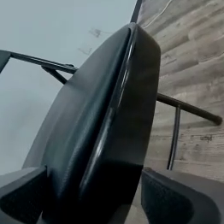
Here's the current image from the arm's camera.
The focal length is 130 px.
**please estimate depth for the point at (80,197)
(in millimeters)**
75 mm

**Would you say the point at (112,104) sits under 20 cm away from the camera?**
Yes

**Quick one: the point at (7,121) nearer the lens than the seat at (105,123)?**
No

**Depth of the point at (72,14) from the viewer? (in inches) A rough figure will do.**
32 in

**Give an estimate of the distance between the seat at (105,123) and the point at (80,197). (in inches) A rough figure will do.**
2 in

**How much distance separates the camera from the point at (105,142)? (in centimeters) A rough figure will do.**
9 cm

